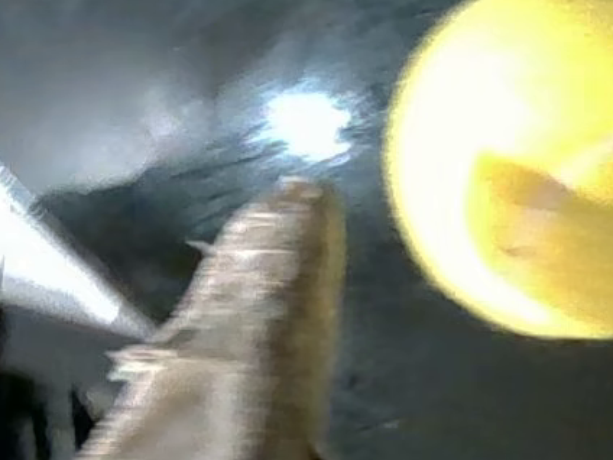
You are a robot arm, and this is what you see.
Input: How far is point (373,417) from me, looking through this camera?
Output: 9.6 inches.
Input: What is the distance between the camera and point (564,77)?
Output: 5.6 inches.
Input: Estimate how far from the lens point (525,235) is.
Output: About 5.7 inches from the camera.
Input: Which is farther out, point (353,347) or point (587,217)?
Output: I'd go with point (353,347).
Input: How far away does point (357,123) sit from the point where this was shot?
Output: Estimated at 8.7 inches.
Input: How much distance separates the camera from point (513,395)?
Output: Point (513,395) sits about 8.7 inches away.
